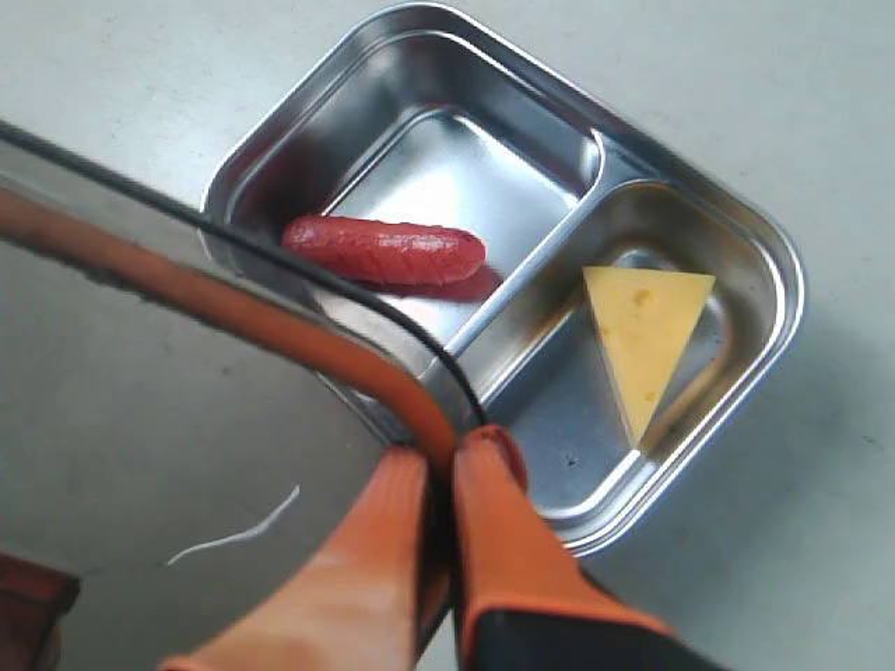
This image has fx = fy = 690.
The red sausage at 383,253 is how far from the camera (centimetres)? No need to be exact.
About 31 cm from the camera.
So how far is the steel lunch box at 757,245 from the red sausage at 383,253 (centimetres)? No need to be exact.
It comes to 15 cm.
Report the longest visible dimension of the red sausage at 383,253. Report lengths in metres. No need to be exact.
0.09 m, roughly.
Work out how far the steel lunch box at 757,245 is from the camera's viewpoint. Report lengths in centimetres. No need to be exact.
Depth: 25 cm.
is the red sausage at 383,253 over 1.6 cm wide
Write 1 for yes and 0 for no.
1
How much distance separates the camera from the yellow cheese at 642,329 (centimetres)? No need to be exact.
Somewhere near 27 cm.
